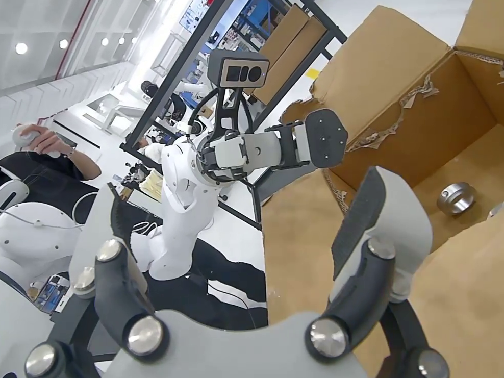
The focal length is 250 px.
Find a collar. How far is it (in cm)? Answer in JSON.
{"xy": [456, 197], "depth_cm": 33.1}
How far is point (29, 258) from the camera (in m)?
0.386
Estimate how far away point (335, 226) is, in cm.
30.9
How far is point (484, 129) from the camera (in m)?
0.356
